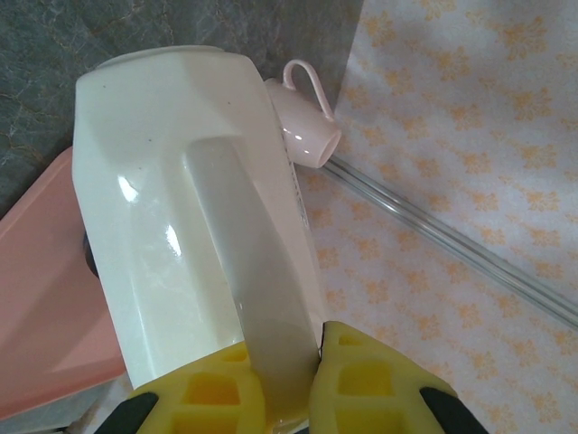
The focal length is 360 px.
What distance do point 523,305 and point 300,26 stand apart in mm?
717

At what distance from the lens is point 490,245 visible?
29.60 inches

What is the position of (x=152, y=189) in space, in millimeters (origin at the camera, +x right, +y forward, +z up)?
(-40, 108, 9)

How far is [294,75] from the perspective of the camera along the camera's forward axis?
476 mm

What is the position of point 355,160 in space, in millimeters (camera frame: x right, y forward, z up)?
(163, 821, 132)

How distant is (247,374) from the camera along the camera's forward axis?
7.2cm

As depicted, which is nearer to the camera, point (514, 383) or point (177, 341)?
point (177, 341)

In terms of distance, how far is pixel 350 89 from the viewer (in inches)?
26.61

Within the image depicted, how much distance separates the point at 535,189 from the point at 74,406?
78.6 centimetres

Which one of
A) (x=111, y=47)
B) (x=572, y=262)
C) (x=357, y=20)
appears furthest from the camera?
(x=572, y=262)

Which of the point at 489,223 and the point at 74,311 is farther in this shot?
the point at 489,223

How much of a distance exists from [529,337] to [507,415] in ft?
0.533

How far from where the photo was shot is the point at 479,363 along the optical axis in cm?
68.9

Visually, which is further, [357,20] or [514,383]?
[514,383]

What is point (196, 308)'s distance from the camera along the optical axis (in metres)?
0.115

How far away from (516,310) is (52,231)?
2.734 feet

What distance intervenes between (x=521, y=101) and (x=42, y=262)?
0.612m

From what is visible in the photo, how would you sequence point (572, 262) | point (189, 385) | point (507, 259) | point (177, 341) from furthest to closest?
point (507, 259)
point (572, 262)
point (177, 341)
point (189, 385)

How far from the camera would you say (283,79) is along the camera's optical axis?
446 mm

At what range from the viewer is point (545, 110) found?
19.47 inches

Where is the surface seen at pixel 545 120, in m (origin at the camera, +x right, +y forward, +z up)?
(0.374, 0.506, 0.140)

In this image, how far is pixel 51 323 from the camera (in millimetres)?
330
